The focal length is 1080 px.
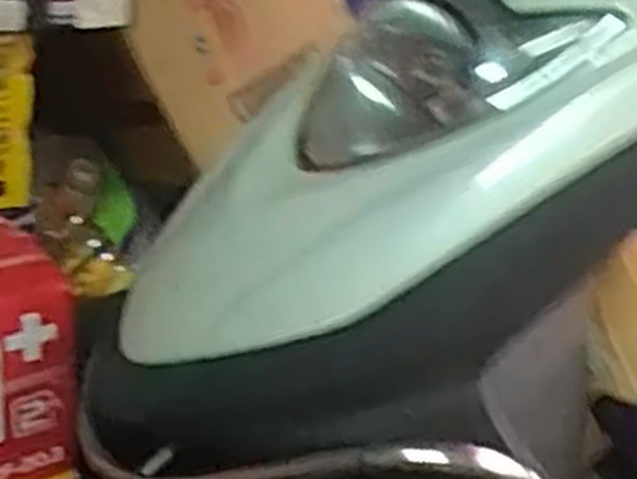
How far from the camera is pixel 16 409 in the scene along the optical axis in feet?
3.304

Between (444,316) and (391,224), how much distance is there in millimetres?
85

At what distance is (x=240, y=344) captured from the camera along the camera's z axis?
35.57 inches

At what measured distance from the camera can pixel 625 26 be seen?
0.896 meters

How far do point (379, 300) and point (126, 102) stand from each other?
66.5 centimetres

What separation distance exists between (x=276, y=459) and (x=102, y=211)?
0.716 metres

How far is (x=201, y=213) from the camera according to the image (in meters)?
1.010

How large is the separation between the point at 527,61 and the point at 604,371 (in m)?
0.420

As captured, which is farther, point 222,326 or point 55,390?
point 55,390

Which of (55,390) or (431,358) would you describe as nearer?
(431,358)

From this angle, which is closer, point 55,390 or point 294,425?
point 294,425

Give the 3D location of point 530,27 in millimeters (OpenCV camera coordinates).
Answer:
(178, -177, 906)

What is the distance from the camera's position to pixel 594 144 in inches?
35.16

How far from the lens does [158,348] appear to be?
3.110 feet

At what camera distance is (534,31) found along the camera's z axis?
2.974ft

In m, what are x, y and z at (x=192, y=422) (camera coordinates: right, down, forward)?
(-0.107, 0.155, 0.929)

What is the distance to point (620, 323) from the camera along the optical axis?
3.701 ft

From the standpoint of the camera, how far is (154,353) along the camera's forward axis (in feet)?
3.116

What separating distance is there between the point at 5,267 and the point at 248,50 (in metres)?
0.499

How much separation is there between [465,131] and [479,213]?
7.5 cm

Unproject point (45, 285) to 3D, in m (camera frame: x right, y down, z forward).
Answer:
(-0.254, 0.042, 1.003)
